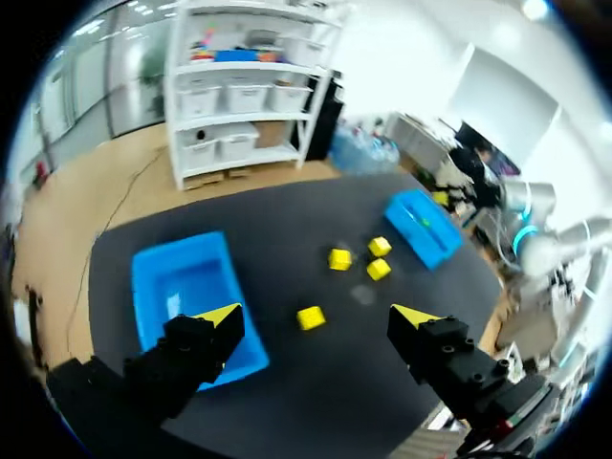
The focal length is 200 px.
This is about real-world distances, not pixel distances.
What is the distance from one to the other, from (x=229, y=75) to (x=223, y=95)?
11.81 inches

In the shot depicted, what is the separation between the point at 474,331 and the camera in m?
0.389

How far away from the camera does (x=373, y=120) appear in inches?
92.94

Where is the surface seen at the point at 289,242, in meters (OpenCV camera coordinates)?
(-0.055, 0.018, 0.423)

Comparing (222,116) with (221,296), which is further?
(222,116)

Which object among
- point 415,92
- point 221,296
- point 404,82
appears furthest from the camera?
point 415,92

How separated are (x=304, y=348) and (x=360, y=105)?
8.511 ft

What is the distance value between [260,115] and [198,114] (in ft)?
1.502

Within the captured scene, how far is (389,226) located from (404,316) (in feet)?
1.635

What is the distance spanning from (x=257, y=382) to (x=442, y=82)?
13.232 feet

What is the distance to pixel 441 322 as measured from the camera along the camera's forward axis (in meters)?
0.070

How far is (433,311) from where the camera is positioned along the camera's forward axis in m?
0.406

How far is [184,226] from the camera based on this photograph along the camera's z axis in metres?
0.369

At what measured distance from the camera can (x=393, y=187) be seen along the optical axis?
704mm

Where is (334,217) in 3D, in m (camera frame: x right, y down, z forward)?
(0.048, -0.041, 0.510)

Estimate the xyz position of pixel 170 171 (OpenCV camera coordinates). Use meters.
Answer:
(-1.276, -0.549, 1.379)

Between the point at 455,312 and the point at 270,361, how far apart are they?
47.7 cm

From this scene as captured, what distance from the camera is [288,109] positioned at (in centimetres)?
133.8

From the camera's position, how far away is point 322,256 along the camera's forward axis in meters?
0.425

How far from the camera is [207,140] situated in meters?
1.183

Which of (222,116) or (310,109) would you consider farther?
(310,109)

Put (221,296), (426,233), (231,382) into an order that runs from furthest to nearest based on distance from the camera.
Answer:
(426,233), (221,296), (231,382)

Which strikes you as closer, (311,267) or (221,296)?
(221,296)
